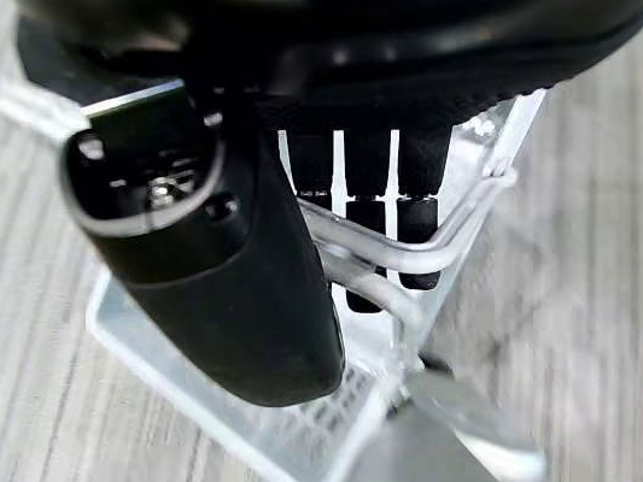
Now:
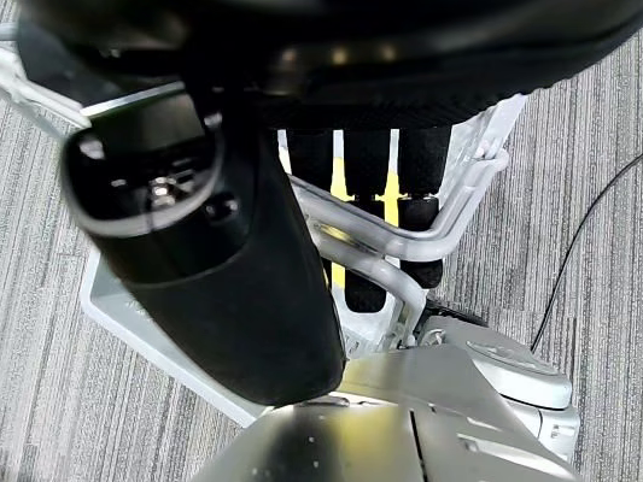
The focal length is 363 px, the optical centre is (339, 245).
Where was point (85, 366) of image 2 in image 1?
[104, 411]
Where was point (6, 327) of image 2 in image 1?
[23, 366]
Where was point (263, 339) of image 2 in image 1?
on the gripper
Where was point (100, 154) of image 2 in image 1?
on the gripper
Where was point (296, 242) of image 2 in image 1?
on the gripper
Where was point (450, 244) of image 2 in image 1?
moved
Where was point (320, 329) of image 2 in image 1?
on the gripper
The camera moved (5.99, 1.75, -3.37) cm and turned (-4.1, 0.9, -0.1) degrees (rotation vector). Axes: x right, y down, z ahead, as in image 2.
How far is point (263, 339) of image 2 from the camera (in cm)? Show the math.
Match in image 1: it moves with the camera, so can't triangulate
Depth by eye ≈ 6.5 cm
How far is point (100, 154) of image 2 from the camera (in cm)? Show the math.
Match in image 1: it moves with the camera, so can't triangulate
Depth by eye ≈ 5.2 cm
